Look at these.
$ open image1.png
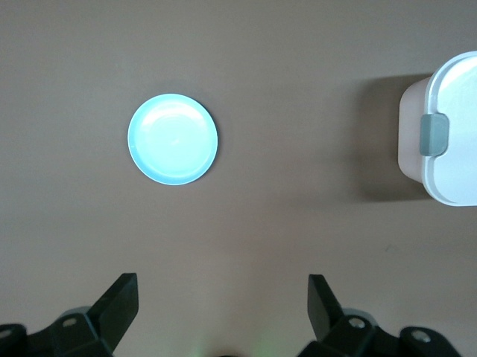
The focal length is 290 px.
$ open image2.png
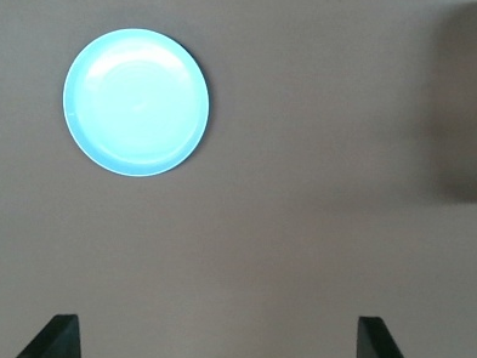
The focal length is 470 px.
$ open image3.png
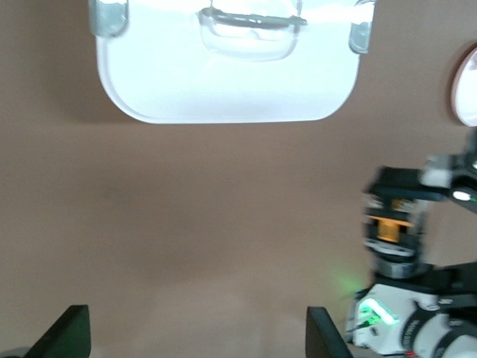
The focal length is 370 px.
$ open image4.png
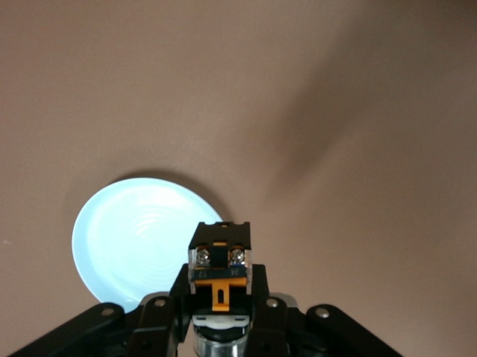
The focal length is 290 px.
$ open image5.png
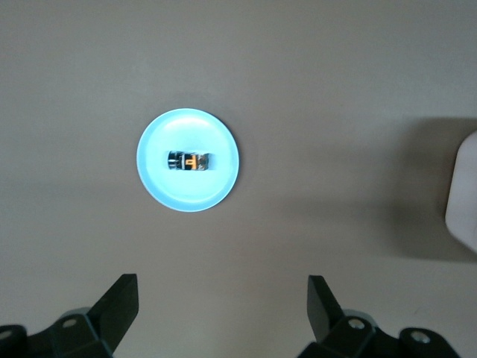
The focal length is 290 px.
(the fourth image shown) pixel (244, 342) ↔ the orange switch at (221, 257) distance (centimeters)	4.2
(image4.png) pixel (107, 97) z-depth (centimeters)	29.4
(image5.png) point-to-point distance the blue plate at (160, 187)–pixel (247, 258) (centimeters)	21.4
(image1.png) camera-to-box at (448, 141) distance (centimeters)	43.9
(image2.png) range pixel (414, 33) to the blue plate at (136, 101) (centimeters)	35.9
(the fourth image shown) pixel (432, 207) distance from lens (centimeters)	30.9
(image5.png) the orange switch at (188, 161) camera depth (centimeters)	49.3
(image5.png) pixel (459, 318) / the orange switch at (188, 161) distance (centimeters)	59.0
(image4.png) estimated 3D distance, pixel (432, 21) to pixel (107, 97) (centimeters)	31.8
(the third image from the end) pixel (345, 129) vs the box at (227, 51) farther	pixel (345, 129)
